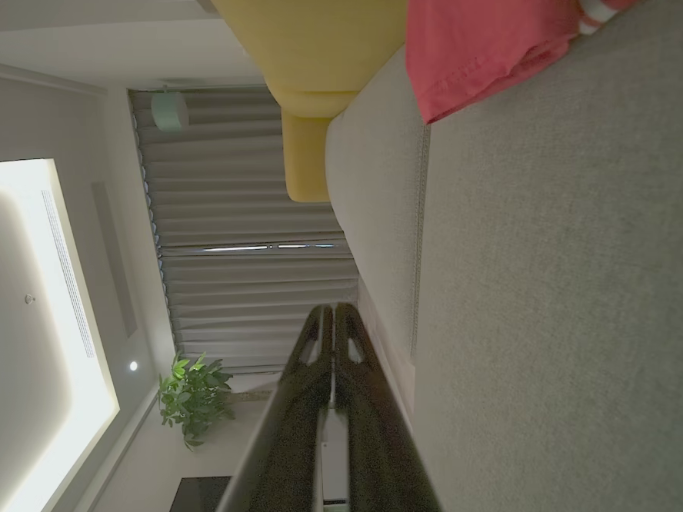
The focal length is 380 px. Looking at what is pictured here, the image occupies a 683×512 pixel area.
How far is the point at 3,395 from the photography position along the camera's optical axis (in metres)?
2.259

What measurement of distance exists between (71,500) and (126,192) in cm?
257.3

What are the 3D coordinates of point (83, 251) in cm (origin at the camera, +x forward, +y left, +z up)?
(299.4, 209.6, 4.3)

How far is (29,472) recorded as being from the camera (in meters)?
2.390

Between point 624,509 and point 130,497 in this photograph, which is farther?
point 130,497

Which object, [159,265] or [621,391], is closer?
[621,391]

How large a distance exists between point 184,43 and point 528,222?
2.213m

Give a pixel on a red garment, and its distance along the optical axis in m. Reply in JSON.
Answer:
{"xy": [483, 31], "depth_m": 0.178}

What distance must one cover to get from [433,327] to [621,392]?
0.686 ft

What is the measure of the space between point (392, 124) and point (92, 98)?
352.8 cm

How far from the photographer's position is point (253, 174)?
362.5cm

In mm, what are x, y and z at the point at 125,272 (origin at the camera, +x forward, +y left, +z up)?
(3616, 2108, -160)

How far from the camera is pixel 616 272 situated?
0.142 m

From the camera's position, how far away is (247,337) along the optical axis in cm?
411.3

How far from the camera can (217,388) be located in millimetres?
3415

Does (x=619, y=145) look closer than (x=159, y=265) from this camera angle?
Yes

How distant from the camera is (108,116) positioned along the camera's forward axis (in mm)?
3310

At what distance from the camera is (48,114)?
2.641m
